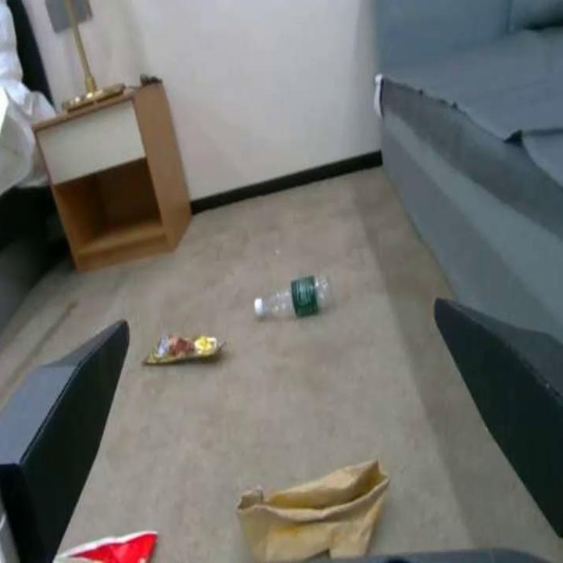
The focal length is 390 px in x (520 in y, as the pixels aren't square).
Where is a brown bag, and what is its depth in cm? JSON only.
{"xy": [314, 513], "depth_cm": 46.4}
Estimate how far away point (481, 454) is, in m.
0.515
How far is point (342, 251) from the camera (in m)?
1.084
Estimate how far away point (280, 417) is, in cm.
66.5
